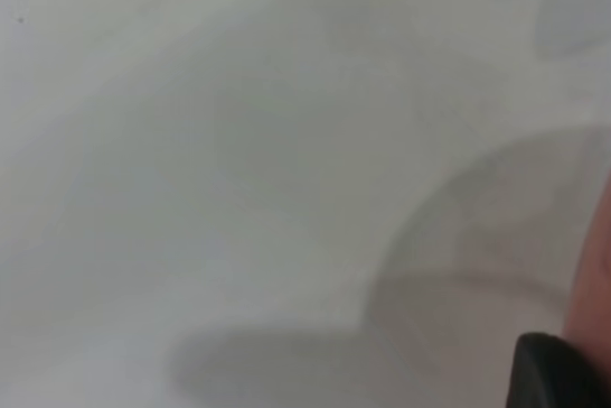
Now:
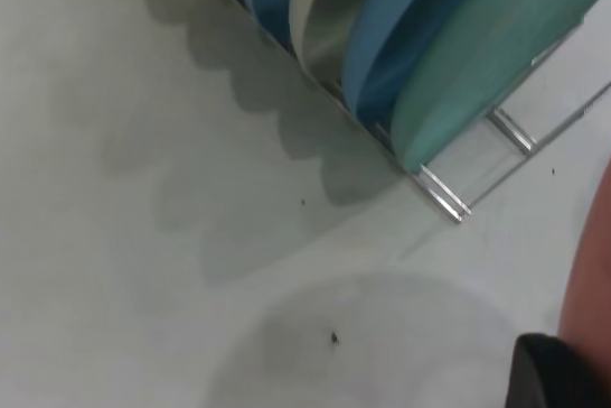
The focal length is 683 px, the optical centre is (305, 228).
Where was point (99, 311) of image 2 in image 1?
[424, 94]
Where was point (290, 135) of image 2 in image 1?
out of view
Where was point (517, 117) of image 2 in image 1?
out of view
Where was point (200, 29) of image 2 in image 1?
out of view
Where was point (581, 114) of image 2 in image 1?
out of view
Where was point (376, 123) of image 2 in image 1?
out of view
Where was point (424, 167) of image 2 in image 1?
out of view
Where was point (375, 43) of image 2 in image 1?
out of view
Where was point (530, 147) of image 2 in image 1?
out of view
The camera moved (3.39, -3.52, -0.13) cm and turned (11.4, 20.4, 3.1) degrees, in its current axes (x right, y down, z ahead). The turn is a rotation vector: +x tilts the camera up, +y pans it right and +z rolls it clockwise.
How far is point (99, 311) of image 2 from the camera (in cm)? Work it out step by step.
Same point in image 1: (424, 94)
Lens distortion: small
With the camera's turn undone = (424, 94) rotated by (-11.4, -20.4, -3.1) degrees = (174, 233)
Parallax in y = 233 - 311 = -78 px
Pixels from centre = 233 - 228 = 5 px
Depth = (focal length * move down - pixels from centre * move ahead) / parallax = (683 * (-3.52) - 5 * (-0.13)) / (-78) = (-2404.16 - (-0.65)) / (-78) = -2403.51 / (-78) = 30.8 cm
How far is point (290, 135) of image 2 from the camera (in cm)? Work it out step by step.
Same point in image 1: out of view, so can't triangulate
Depth by eye: about 39.0 cm
